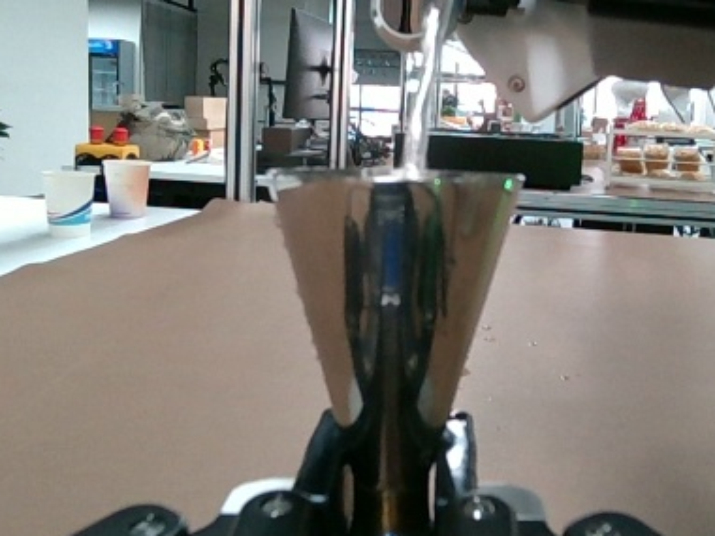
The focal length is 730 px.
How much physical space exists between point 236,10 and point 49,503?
998mm

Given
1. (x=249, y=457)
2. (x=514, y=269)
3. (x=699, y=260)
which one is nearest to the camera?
(x=249, y=457)

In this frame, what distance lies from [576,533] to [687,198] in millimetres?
1877

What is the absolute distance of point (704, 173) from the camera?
1939 millimetres

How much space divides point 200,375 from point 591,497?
27.0cm

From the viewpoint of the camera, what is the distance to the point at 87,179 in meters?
1.024

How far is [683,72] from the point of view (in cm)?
21.9

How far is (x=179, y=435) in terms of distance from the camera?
0.421 meters

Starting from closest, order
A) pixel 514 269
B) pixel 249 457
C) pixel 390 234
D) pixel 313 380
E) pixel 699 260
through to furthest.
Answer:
pixel 390 234 < pixel 249 457 < pixel 313 380 < pixel 514 269 < pixel 699 260

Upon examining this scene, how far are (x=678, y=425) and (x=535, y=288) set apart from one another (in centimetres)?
34.8

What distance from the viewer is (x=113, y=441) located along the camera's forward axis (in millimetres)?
413

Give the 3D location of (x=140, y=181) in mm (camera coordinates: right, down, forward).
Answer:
(-346, -141, 1207)

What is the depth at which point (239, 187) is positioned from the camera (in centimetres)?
127.5

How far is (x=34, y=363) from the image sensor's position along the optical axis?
526 mm

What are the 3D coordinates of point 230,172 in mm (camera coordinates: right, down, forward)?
(-215, -166, 1272)

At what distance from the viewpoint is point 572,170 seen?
6.113 ft

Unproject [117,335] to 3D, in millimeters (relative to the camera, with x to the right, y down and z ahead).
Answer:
(-182, 50, 587)

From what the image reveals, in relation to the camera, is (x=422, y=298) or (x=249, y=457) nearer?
(x=422, y=298)

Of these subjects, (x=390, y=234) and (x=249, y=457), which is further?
(x=249, y=457)

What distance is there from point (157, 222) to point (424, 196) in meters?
1.103

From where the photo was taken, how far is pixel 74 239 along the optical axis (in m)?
0.985

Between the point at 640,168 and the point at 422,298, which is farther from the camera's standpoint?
the point at 640,168

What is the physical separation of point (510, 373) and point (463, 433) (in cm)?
38.3
